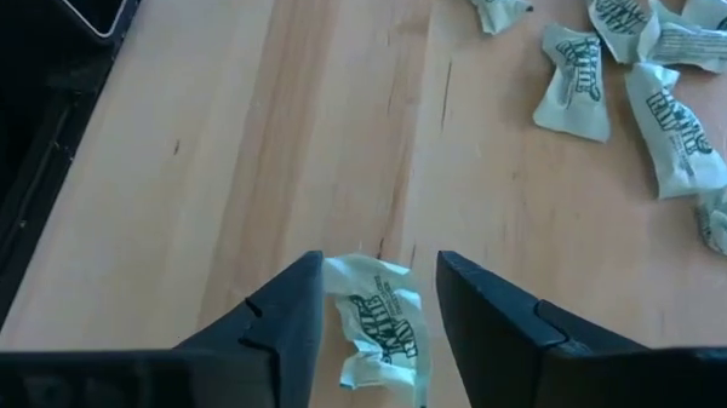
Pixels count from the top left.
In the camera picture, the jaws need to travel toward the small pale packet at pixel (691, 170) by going up.
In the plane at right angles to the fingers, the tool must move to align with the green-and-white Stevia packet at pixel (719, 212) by 0.128 metres right and 0.001 metres up.
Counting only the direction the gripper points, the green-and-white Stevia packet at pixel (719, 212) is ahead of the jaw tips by 0.042 metres.
